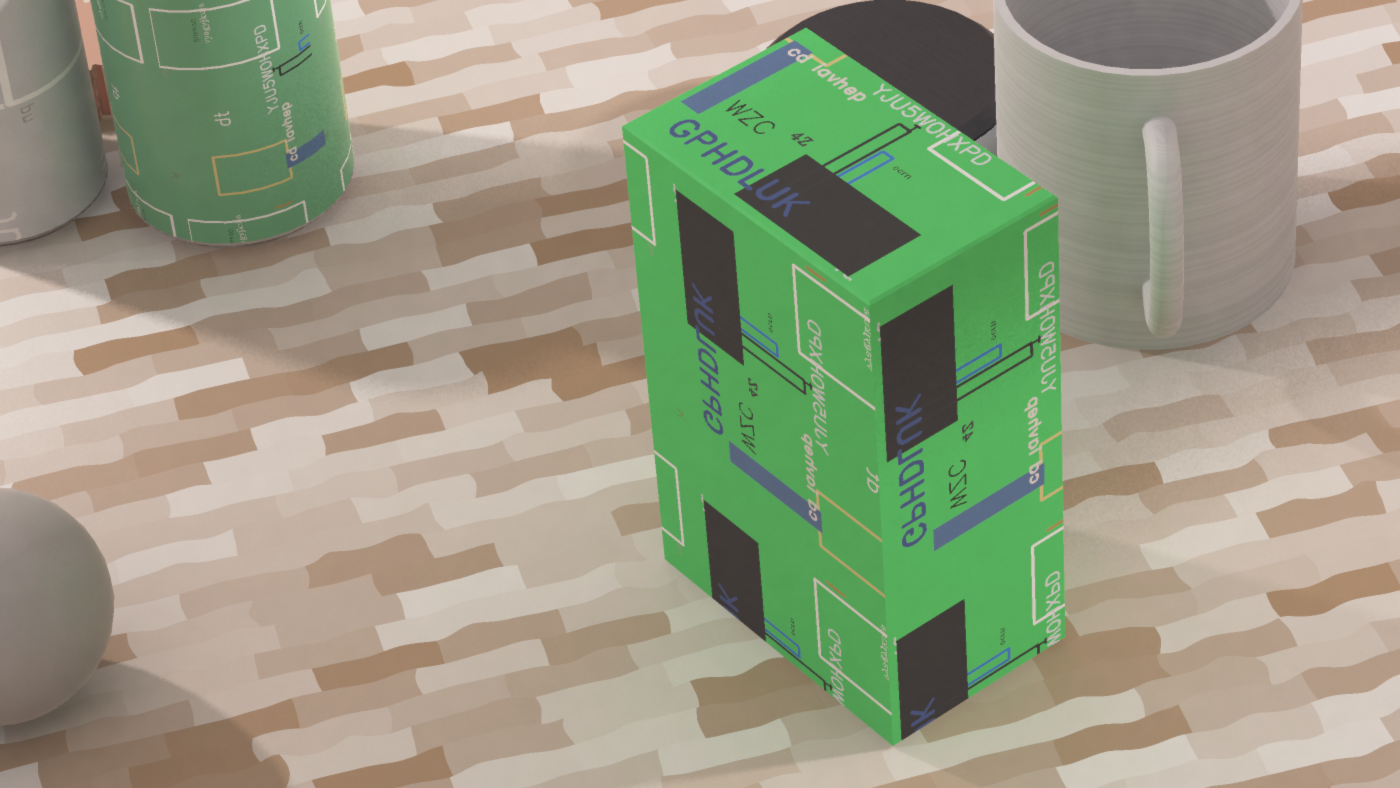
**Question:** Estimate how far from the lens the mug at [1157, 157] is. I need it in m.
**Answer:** 1.25

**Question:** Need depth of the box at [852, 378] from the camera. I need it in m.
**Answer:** 1.12

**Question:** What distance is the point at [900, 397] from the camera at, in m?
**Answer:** 1.12

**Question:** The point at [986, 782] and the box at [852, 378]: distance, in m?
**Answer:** 0.14

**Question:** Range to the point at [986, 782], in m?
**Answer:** 1.19

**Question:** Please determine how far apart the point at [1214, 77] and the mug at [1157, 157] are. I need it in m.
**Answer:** 0.03

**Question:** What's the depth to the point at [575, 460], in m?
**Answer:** 1.30

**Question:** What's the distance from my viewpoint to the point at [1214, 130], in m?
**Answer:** 1.27

